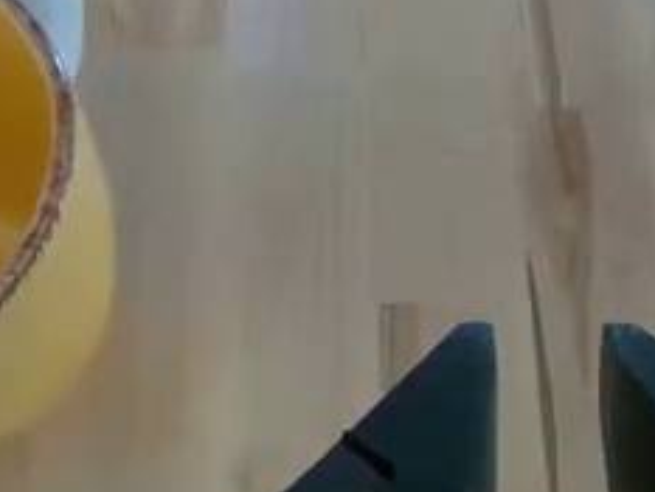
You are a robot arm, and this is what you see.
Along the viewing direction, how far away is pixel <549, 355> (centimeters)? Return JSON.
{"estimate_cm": 25.3}
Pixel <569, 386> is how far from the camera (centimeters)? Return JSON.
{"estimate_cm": 25.0}
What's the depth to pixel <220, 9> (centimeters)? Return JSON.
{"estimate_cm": 28.8}
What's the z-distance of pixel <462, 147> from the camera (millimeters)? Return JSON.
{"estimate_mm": 275}
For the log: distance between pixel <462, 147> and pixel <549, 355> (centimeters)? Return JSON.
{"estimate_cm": 6.8}
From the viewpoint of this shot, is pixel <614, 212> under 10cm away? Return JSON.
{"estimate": false}
